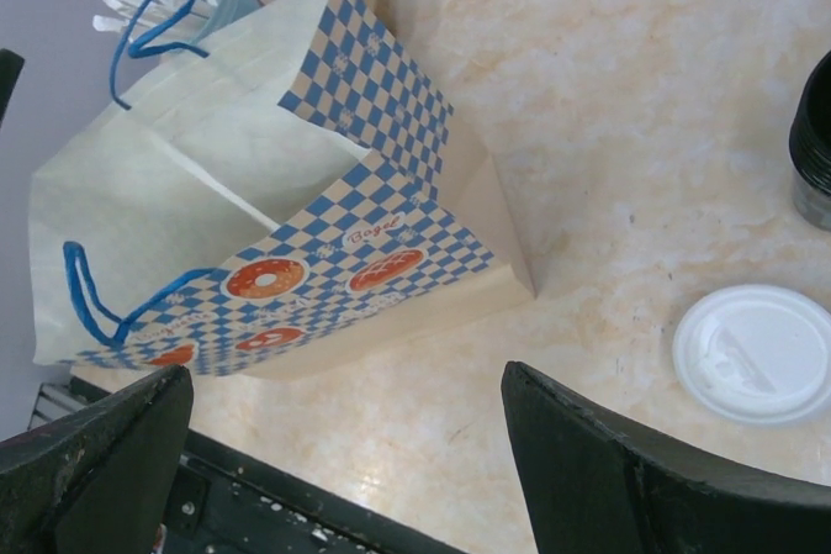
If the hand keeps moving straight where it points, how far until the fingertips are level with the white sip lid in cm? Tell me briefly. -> 11.7 centimetres from the fingertips.
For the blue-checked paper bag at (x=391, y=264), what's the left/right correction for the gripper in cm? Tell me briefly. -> 2.4 centimetres right, roughly.
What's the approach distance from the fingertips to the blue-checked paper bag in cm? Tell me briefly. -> Close to 15.4 centimetres.
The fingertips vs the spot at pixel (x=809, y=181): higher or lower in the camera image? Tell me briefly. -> The fingertips are lower in the camera image.
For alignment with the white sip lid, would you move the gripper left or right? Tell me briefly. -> Should be right.
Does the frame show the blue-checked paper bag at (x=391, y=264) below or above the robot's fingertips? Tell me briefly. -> The blue-checked paper bag at (x=391, y=264) appears above the robot's fingertips in the frame.
